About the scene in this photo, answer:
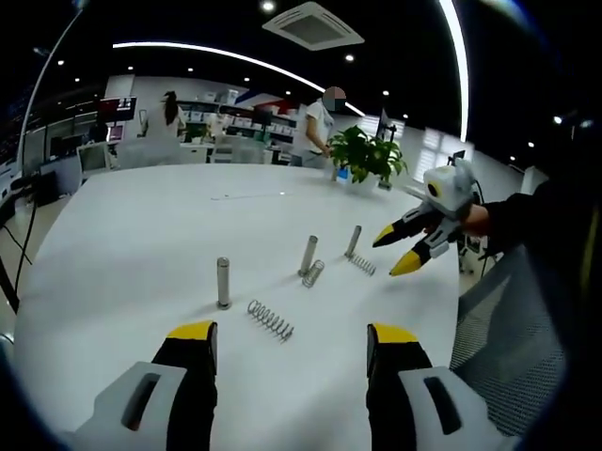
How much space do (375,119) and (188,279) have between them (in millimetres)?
5756

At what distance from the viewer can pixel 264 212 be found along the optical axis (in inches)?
18.08

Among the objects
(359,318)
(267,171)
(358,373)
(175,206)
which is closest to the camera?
(358,373)

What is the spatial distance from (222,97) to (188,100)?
3.186 feet

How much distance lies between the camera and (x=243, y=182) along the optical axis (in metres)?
0.691

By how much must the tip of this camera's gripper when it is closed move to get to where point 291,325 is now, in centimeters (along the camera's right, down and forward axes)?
(-0.9, 3.6, 7.4)

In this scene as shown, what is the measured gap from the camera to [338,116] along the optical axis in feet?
17.131

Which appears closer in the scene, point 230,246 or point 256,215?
point 230,246

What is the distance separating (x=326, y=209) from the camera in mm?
592

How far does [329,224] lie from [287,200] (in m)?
0.171

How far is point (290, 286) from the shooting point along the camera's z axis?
247mm

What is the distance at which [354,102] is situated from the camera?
4507 millimetres

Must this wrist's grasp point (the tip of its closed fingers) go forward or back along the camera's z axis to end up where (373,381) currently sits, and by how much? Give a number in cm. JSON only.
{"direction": "back", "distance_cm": 4.9}

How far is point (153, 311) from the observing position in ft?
0.506

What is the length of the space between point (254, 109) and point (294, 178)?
3585mm

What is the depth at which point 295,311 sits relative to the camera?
208 mm

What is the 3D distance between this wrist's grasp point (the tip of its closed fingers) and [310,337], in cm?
7.8

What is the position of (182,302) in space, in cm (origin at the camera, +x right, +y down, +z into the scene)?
(-12.1, 7.3, 17.9)

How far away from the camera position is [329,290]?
252mm

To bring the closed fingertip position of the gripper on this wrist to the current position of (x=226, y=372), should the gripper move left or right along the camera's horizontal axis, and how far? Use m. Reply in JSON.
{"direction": "left", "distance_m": 0.061}

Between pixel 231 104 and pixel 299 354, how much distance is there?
5.722 meters

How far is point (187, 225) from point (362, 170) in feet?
2.471

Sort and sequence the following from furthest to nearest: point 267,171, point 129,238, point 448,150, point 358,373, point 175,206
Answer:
point 448,150 > point 267,171 > point 175,206 > point 129,238 > point 358,373

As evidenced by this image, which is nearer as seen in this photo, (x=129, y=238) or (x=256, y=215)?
(x=129, y=238)

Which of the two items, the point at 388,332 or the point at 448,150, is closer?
the point at 388,332

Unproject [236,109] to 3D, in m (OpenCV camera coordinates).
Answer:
(-1.628, -3.363, 4.469)

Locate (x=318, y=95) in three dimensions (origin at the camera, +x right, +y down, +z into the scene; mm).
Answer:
(673, -4293, 5088)
